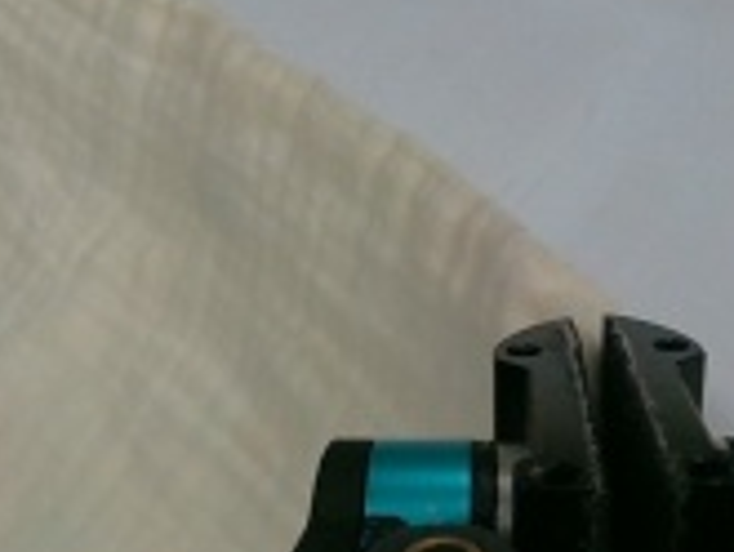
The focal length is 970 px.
which one closer to camera, the spot at pixel (335, 220) or the spot at pixel (669, 349)?
A: the spot at pixel (335, 220)
B: the spot at pixel (669, 349)
-> B
Calculate the distance from the spot at pixel (335, 220) to the spot at pixel (553, 385). A rough figure will do.
-> 3 inches
How far away does the spot at pixel (77, 193) sit from the point where this was shot?
A: 9 inches
B: 15 inches
C: 5 inches
D: 3 inches
-> A
What distance separates the spot at pixel (562, 514) from the camera?
A: 2 inches
B: 3 inches
C: 1 inch
D: 5 inches
-> B
